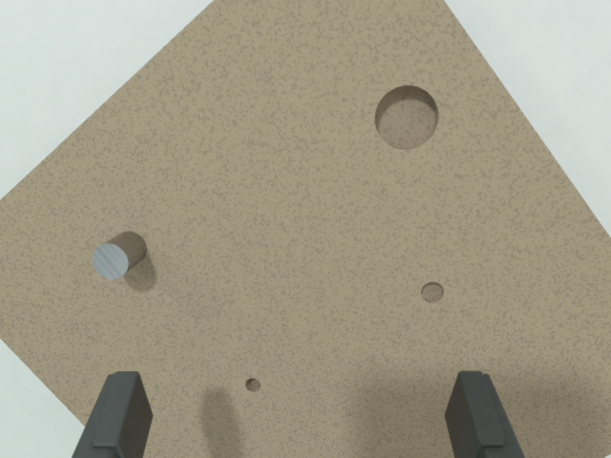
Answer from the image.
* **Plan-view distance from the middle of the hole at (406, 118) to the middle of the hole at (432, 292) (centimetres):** 5.3 centimetres
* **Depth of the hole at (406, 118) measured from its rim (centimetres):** 0.6 centimetres
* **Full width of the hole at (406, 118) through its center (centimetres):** 1.8 centimetres
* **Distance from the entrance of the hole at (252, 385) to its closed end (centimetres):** 0.4 centimetres
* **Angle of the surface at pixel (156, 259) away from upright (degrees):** 90°
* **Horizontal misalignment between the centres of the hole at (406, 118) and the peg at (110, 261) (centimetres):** 9.3 centimetres
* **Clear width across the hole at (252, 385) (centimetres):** 0.5 centimetres
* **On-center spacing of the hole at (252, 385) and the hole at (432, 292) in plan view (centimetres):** 6.6 centimetres
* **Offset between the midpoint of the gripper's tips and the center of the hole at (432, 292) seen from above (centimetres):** 3.9 centimetres
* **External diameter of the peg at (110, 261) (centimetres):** 1.1 centimetres
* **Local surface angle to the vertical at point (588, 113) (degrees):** 90°
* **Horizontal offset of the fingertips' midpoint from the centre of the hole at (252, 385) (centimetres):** 2.9 centimetres
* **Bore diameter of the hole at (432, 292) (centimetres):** 0.7 centimetres
